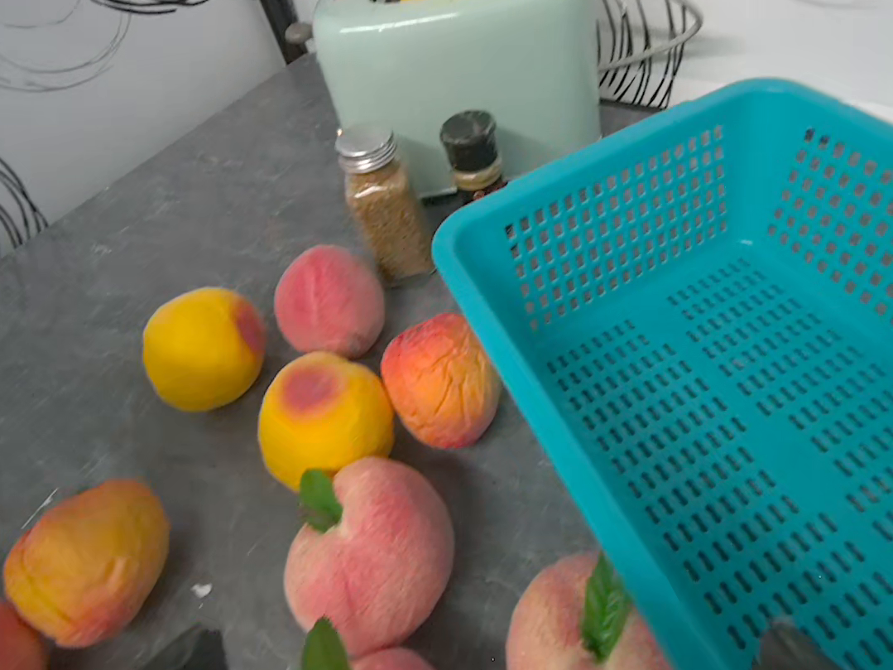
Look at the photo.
If this image loads line by line from the bottom up, which of the toaster or the jar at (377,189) appears on screen first? Answer: the jar
Treating the image as a 2D array with row 0 at the bottom, is the jar in a higher-numbered row than the toaster? Answer: no
If the jar rolls and bumps the yellow peach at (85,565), does the yellow peach get pushed left or right as the camera sees it? Answer: left
Would an on-camera flash light the yellow peach less strongly than the toaster? Answer: no
From the camera's spot, on which side of the yellow peach should I tell someone to look for the toaster, left or right? Answer: right
If a point cloud filter discards everything beyond a cutoff distance, which of the yellow peach or the toaster could survive while the other is cut? Answer: the yellow peach
